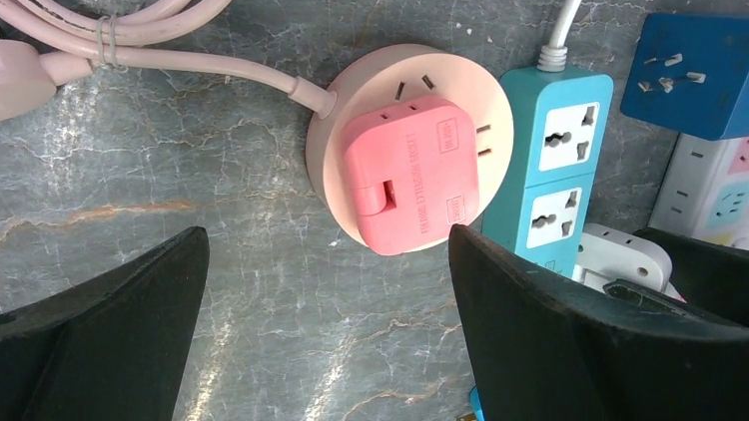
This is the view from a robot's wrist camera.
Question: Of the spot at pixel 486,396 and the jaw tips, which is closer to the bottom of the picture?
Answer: the spot at pixel 486,396

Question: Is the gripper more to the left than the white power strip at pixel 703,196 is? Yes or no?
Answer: yes

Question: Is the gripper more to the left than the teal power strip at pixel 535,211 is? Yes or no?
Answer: yes

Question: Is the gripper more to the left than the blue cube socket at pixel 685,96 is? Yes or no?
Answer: yes

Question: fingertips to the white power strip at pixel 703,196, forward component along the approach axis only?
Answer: 9.2cm

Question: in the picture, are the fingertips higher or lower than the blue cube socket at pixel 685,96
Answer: lower

